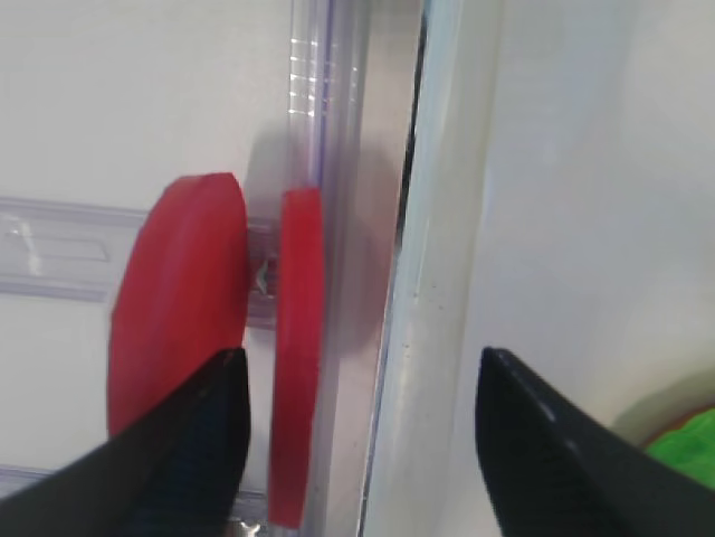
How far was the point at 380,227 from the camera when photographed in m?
0.178

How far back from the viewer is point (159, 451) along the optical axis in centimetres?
7.7

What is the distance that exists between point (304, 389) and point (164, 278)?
34 millimetres

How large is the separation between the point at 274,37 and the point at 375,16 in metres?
0.030

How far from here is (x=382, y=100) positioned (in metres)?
0.163

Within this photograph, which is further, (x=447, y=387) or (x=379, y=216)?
(x=447, y=387)

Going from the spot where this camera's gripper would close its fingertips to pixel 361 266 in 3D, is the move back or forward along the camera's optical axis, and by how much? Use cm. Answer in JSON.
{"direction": "forward", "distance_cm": 6.2}

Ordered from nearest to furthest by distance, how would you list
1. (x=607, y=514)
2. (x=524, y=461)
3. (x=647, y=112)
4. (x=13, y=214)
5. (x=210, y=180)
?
(x=607, y=514) < (x=524, y=461) < (x=210, y=180) < (x=647, y=112) < (x=13, y=214)

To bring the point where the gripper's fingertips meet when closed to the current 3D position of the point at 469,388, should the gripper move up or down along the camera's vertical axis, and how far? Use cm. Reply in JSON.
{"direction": "down", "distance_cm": 2.4}

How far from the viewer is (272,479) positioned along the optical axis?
0.110m

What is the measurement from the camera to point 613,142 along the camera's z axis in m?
0.164

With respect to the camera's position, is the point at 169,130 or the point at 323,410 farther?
the point at 323,410

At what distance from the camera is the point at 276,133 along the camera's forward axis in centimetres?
16.8

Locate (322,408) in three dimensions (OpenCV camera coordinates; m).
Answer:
(-0.014, 0.061, 0.205)

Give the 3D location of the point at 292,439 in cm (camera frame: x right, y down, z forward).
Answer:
(-1.3, 3.7, 10.3)

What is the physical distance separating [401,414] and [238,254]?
9.0 cm

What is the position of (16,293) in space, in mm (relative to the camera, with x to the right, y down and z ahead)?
(-120, 17, 193)

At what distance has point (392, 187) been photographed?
17.2 cm

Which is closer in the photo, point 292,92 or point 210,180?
point 210,180

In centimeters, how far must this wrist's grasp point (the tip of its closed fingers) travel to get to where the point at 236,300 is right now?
5.8

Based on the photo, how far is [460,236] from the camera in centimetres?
17.8

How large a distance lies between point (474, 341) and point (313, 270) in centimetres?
10.2

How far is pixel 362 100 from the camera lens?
163 millimetres

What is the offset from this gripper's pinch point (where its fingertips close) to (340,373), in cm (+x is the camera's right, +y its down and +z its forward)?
(-0.8, 1.9, 7.7)

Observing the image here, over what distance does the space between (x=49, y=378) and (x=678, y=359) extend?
0.225 meters

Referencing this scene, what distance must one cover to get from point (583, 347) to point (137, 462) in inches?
6.18

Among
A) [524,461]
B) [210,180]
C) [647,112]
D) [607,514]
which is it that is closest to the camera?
[607,514]
